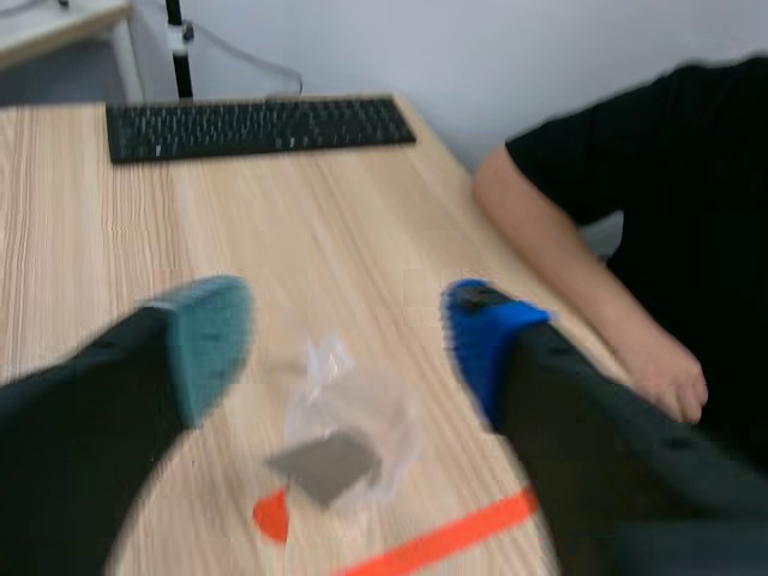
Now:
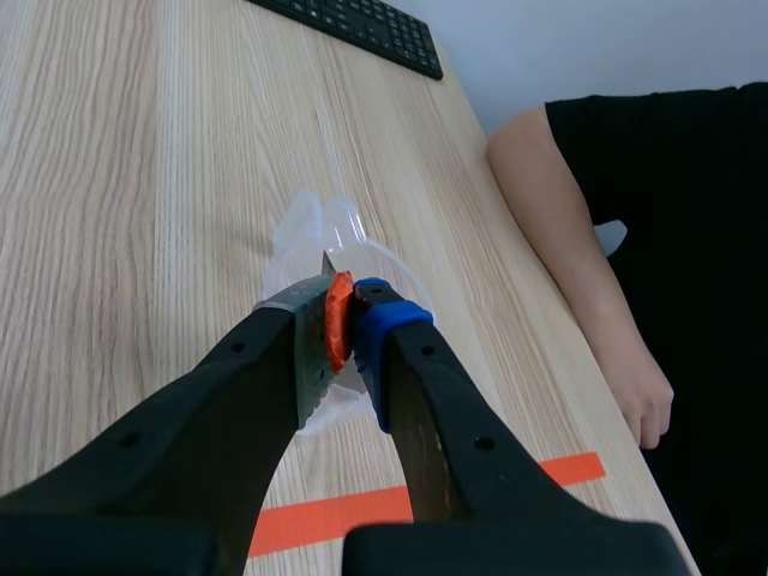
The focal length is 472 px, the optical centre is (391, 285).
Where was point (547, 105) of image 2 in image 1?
[508, 145]
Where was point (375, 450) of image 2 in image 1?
[416, 503]
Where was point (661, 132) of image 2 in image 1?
[610, 137]
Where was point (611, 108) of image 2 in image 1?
[560, 129]
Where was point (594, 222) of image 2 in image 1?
[586, 226]
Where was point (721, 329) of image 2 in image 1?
[726, 296]
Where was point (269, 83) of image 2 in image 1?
[271, 222]
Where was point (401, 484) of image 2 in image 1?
[443, 525]
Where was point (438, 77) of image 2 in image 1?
[413, 140]
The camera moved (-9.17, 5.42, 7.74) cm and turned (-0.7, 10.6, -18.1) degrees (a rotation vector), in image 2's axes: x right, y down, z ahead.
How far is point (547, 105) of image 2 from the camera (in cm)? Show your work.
Match in image 1: (508, 145)
Lens distortion: small
Corrected for the turn = (508, 145) rotated by (0.7, -10.6, 18.1) degrees = (457, 172)
Parallax in x = 457 − 547 = -90 px
Pixels from centre = 457 − 391 = 66 px
Depth = (focal length × move right − pixels from centre × move ahead) ÷ parallax = (472 × (-9.17) − 66 × 7.74) ÷ (-90) = (-4328.24 − 510.84) ÷ (-90) = -4839.08 ÷ (-90) = 53.8 cm
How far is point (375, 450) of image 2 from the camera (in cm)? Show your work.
Match in image 1: (416, 503)
Lens distortion: small
Corrected for the turn = (416, 503) rotated by (0.7, -10.6, 18.1) degrees = (260, 484)
Parallax in x = 260 − 375 = -115 px
Pixels from centre = 260 − 391 = -131 px
Depth = (focal length × move right − pixels from centre × move ahead) ÷ parallax = (472 × (-9.17) − (-131) × 7.74) ÷ (-115) = (-4328.24 − (-1013.94)) ÷ (-115) = -3314.3 ÷ (-115) = 28.8 cm
